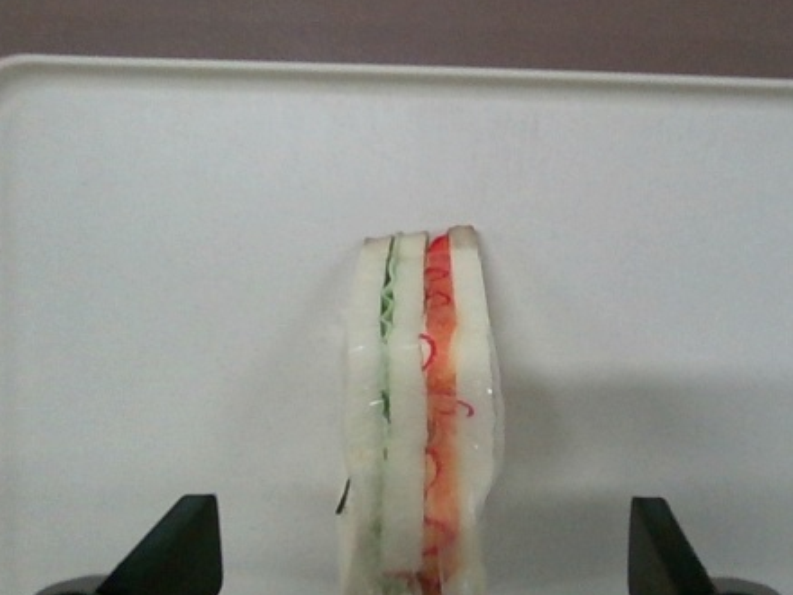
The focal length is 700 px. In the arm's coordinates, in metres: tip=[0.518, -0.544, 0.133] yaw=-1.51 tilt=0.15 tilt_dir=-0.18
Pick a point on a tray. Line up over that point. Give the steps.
Tray: pixel (159, 220)
Where the gripper would land: (437, 444)
Error right in the picture ≈ -0.112 m
Error up in the picture ≈ 0.075 m
Picture right, in the arm's axes = (cos(yaw), sin(yaw)) = (cos(-1.51), sin(-1.51)) = (0.061, -0.998)
Picture up, in the arm's axes = (-sin(yaw), cos(yaw)) = (0.998, 0.061)
Move = error right × picture right + error up × picture up = -0.112 × (0.061, -0.998) + 0.075 × (0.998, 0.061) = (0.068, 0.116) m
Target = tip + move = (0.518, -0.544) + (0.068, 0.116) = (0.586, -0.428) m
Length of the move = √(0.068² + 0.116²) = 0.134 m
Lined up before the move (within 0.02 m)? 0.134 ≥ 0.02, so no
